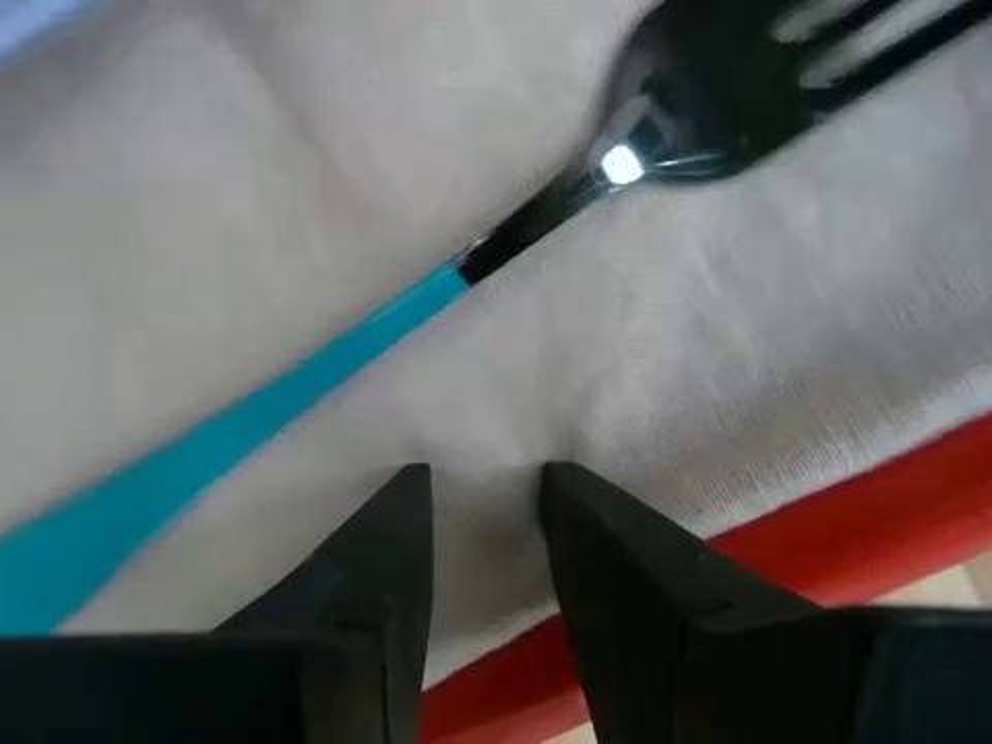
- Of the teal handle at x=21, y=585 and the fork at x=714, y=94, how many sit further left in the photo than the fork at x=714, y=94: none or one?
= one
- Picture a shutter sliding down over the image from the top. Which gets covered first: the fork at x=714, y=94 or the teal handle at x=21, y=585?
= the fork
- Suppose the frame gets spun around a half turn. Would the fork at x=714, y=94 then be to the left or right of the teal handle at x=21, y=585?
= left
